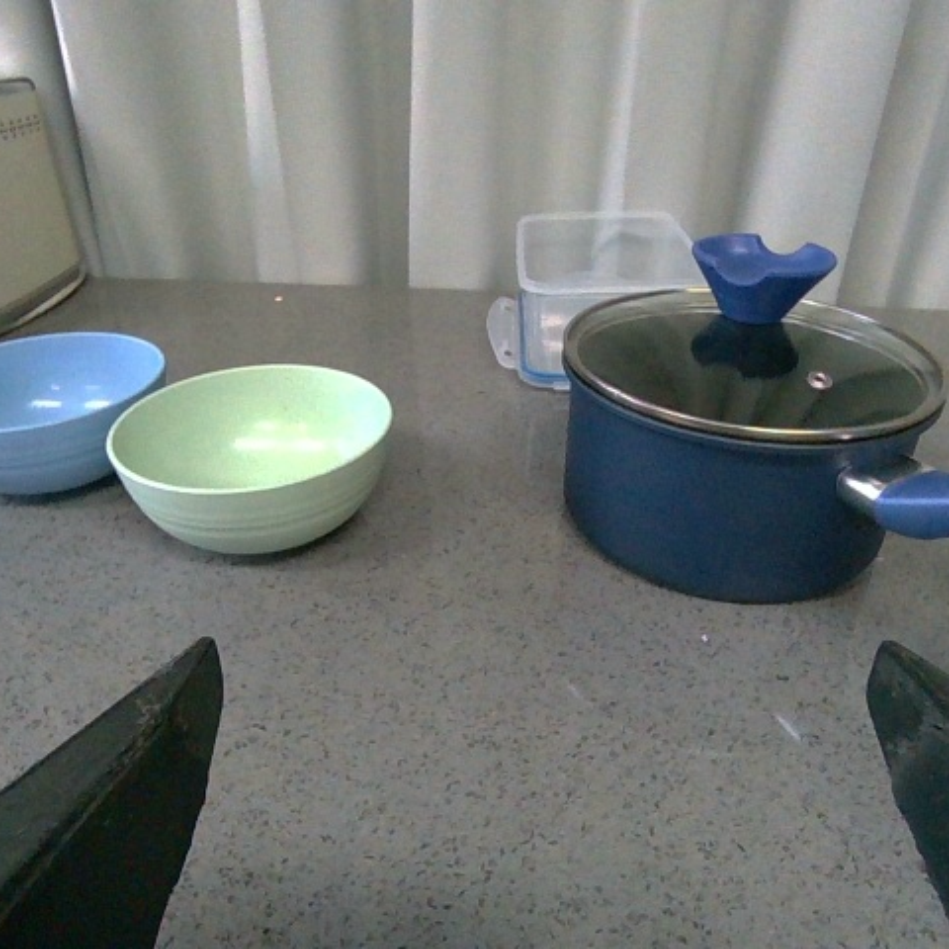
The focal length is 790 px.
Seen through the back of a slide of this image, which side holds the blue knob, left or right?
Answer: left
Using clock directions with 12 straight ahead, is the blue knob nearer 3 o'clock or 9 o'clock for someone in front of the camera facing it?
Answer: 9 o'clock
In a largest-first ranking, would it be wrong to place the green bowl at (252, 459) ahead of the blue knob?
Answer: no
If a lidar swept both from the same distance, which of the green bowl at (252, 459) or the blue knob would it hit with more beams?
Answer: the green bowl
